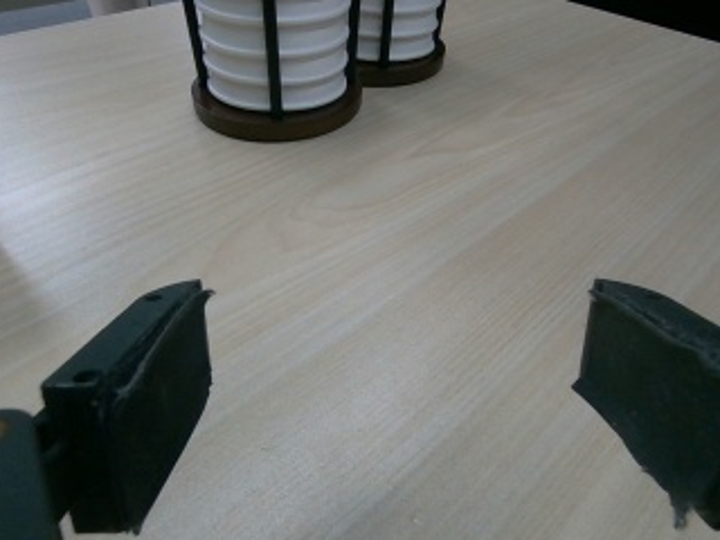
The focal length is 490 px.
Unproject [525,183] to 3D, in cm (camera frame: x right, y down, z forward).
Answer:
(8.8, -4.6, 26.0)

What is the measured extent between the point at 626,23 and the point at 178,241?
47.6 centimetres

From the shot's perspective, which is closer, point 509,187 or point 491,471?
point 491,471

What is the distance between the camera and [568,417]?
161 mm

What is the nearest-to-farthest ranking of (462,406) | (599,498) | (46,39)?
1. (599,498)
2. (462,406)
3. (46,39)

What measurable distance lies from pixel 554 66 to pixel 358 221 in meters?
0.253

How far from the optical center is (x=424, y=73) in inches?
13.55

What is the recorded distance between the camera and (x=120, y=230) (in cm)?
21.8

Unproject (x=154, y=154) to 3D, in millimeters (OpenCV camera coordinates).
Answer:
(-112, -63, 265)

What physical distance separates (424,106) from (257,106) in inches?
4.37

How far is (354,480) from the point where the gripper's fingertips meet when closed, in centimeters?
6.2

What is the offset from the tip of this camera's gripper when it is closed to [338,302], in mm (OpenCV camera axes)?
(-18, 5, 80)

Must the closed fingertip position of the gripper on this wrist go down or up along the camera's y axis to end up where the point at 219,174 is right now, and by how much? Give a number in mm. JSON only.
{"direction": "up", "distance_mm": 57}

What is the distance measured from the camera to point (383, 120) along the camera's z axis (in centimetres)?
30.4

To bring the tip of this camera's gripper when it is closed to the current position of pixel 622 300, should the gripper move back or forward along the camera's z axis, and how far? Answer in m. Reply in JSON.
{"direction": "back", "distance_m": 0.027}

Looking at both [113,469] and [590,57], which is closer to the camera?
[113,469]

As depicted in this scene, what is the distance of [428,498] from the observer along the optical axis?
14.0cm

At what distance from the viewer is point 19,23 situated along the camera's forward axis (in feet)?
4.388

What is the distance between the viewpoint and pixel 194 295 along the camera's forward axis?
0.090 meters

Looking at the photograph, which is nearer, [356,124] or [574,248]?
[574,248]

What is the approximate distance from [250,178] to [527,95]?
0.206 metres

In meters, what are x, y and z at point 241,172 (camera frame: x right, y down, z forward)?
(-0.062, -0.051, 0.256)

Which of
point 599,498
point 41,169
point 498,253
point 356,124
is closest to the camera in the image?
point 599,498

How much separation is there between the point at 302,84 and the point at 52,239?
5.78 inches

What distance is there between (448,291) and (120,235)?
146 millimetres

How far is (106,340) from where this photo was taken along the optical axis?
72mm

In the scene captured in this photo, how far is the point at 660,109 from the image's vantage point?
33.4cm
